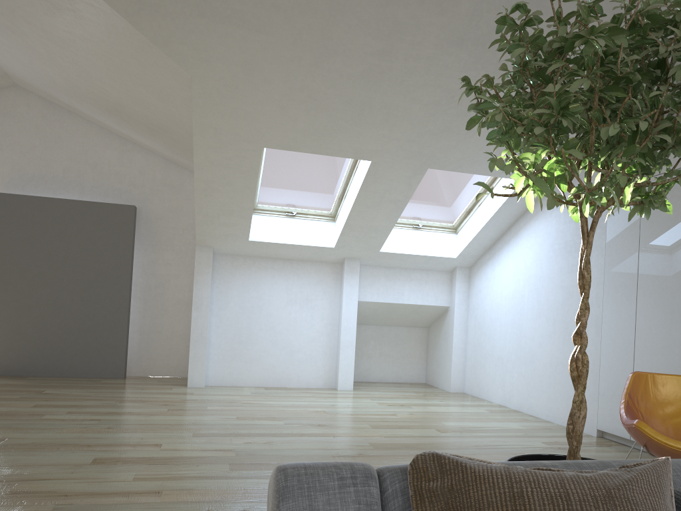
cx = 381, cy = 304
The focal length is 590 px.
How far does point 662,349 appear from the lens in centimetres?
461

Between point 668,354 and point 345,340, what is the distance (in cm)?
411

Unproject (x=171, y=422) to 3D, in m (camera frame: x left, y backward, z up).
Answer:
(1.75, -4.93, -0.99)

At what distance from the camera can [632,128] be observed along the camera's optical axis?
150 centimetres

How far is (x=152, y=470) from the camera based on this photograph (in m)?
3.48

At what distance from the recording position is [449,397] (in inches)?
295

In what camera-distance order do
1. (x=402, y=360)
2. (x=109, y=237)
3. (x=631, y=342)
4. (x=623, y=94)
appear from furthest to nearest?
1. (x=402, y=360)
2. (x=109, y=237)
3. (x=631, y=342)
4. (x=623, y=94)

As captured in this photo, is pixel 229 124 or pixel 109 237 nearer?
pixel 229 124

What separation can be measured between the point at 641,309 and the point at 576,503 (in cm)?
423

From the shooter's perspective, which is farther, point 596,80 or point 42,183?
point 42,183

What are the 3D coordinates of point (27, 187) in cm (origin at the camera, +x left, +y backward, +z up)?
(455, -759, 151)

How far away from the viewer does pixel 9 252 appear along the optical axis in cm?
725

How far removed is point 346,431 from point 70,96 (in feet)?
17.1

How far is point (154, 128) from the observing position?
667cm

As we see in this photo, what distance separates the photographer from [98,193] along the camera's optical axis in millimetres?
7812

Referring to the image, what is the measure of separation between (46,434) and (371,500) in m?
4.00

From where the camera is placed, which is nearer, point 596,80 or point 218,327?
point 596,80

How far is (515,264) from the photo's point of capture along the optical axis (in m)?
6.95

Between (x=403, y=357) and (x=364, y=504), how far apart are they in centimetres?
784

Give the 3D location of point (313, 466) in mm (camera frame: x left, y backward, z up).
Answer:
(131, -1142, -312)

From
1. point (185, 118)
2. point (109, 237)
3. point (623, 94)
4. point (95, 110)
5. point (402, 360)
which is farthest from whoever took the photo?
point (402, 360)

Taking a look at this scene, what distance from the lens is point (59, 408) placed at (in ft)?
17.4

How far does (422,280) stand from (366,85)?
370cm
